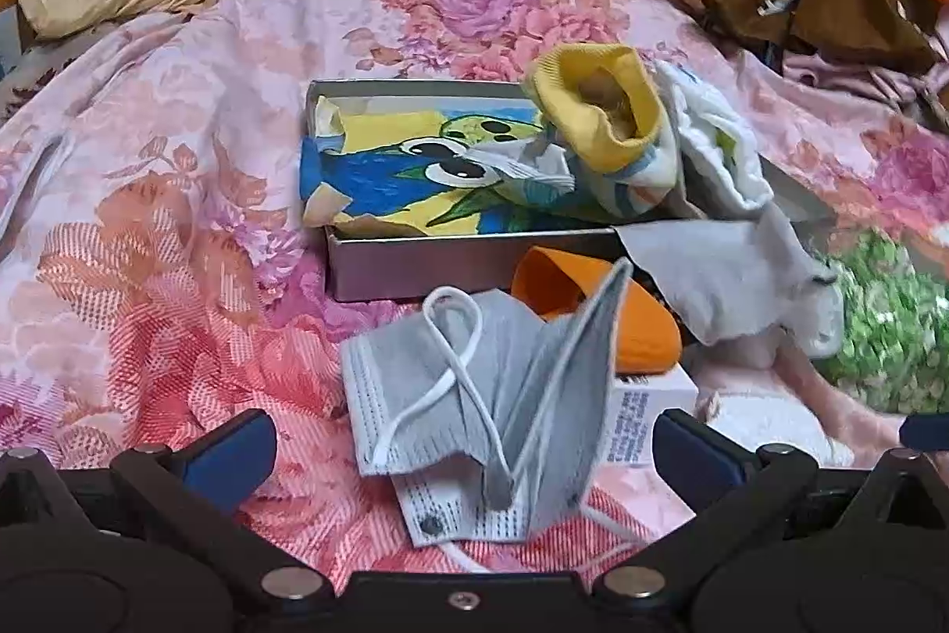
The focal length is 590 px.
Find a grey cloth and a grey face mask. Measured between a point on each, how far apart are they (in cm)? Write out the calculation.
Grey cloth: at (733, 280), depth ≈ 25.7 cm
Grey face mask: at (477, 403), depth ≈ 16.4 cm
Difference in the image plane ≈ 12.8 cm
Depth difference = 25.7 - 16.4 = 9.3 cm
Distance = √(difference in the image plane² + depth difference²) = √(12.8² + 9.3²) = 15.8 cm
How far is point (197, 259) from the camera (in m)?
0.231
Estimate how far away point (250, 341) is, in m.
0.226
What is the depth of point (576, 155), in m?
0.327
